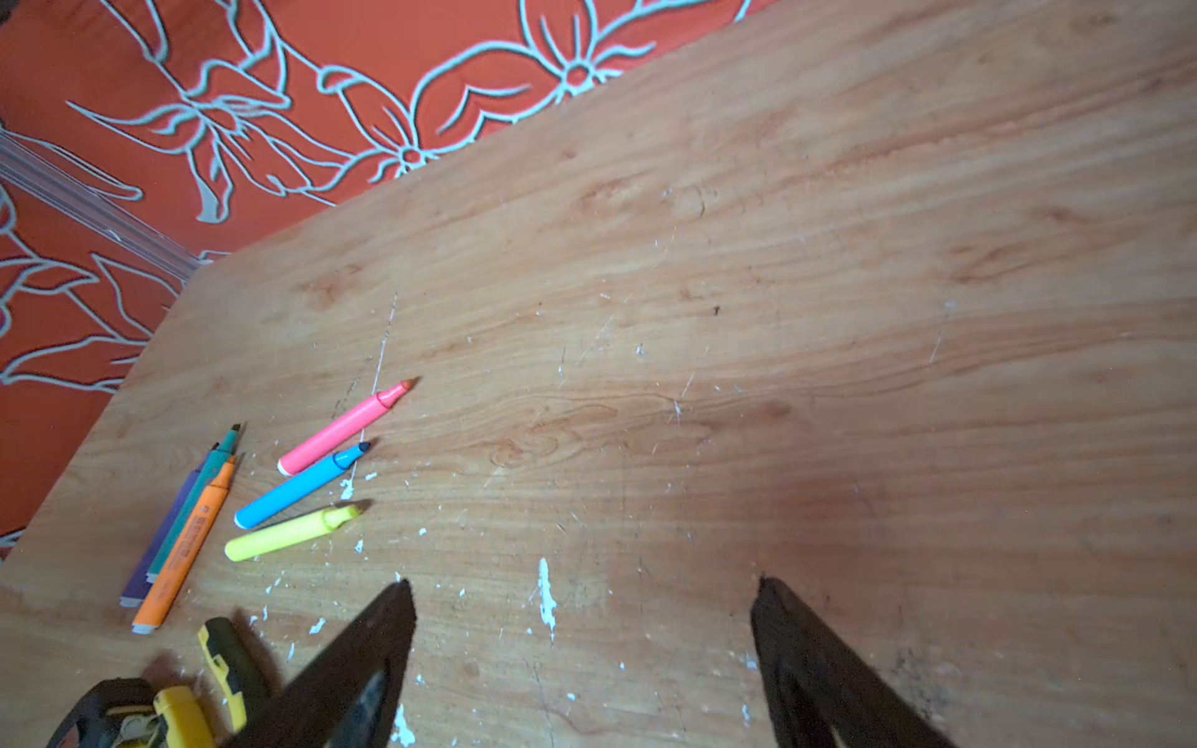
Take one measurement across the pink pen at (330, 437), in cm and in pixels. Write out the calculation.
Physical size ~ 12.2 cm
Opposite edges: (281, 471), (414, 380)
Size in the image = sqrt((414 - 281)**2 + (471 - 380)**2) = 161 px
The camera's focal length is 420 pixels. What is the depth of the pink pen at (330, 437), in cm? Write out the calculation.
Distance from the camera = focal length * physical size / size in the image = 420 * 12.2 / 161 = 31.8 cm
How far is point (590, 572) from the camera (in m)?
0.20
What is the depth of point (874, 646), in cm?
14.3
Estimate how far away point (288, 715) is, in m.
0.06
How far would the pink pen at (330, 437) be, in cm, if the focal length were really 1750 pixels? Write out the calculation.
Distance from the camera = focal length * physical size / size in the image = 1750 * 12.2 / 161 = 132.6 cm
